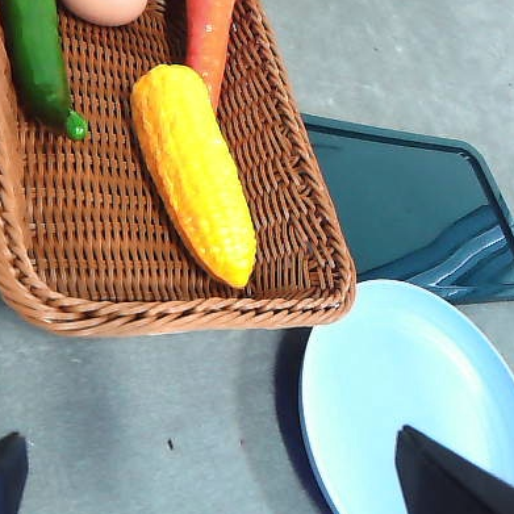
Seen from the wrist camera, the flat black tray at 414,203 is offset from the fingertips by 16.9 centimetres right.
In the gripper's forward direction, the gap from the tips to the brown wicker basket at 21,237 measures 13.4 centimetres.
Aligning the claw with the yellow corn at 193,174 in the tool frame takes 1.2 centimetres left and 2.2 centimetres up.
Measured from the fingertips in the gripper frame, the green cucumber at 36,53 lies 9.8 centimetres left, 8.4 centimetres up and 25.0 centimetres forward.
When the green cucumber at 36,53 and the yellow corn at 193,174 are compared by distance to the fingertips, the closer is the yellow corn.
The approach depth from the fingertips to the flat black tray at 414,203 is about 39.9 centimetres.
